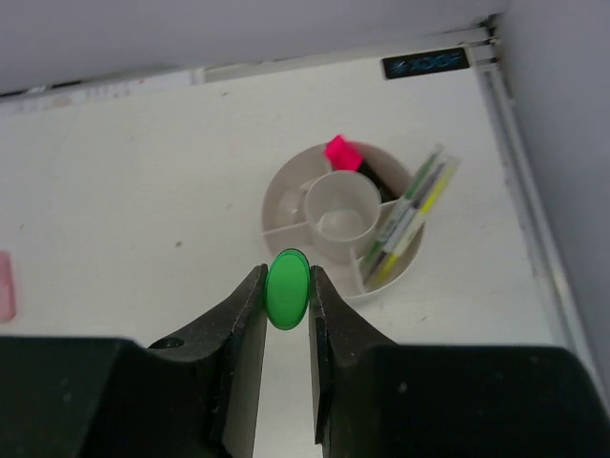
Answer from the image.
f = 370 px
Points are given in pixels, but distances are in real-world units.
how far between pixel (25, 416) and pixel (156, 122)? 20.2 in.
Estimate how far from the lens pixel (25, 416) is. 1.2 in.
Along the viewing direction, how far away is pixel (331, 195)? 14.2 in.
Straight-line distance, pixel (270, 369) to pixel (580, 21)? 18.6 in.
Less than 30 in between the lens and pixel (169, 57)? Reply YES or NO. YES.
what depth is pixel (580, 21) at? 14.5 in.
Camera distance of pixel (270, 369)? 15.5 in.
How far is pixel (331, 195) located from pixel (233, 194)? 5.6 in.
